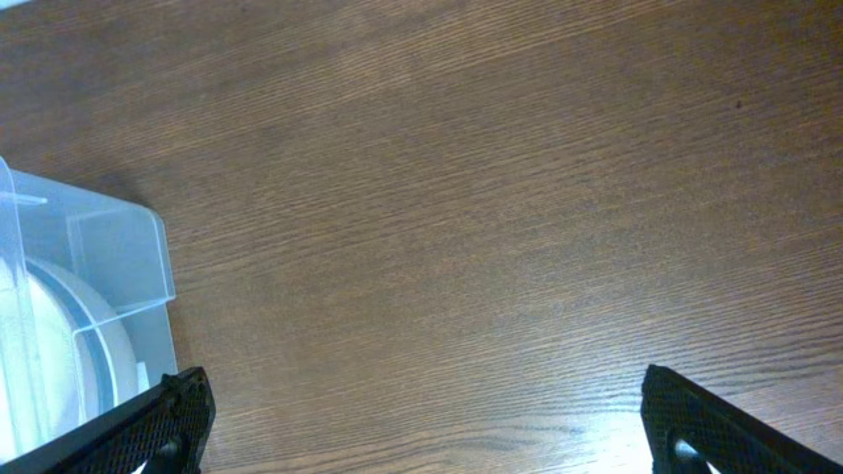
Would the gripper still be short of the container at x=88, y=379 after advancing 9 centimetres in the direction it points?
Yes.
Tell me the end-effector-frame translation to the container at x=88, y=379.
19.7 centimetres left, 11.3 centimetres down, 12.1 centimetres forward.
